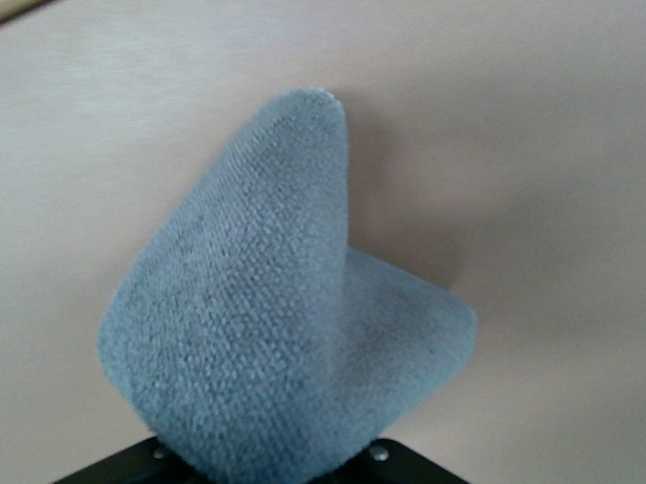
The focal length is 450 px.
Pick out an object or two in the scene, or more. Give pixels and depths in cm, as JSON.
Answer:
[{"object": "cloth", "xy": [279, 342], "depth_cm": 11.2}]

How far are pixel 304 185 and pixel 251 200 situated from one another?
19 mm

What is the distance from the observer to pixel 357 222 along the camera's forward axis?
0.686 feet

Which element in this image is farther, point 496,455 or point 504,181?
point 496,455

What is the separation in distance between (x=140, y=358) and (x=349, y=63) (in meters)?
0.140

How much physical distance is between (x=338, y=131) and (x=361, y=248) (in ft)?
0.203

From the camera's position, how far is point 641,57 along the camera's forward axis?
7.49 inches

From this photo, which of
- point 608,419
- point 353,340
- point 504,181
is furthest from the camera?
point 608,419

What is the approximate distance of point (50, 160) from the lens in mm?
196

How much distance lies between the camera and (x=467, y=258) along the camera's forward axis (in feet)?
0.710

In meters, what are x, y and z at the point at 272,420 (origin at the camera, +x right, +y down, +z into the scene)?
(-0.012, 0.041, 0.104)

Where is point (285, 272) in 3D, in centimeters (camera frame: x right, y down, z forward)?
(-1.1, 0.8, 12.5)

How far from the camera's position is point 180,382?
0.354 feet

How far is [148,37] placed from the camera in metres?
0.182

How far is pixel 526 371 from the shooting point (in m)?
0.238

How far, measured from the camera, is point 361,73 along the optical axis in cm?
18.9

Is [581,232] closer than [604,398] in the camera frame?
Yes

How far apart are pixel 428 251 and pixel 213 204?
11.3cm
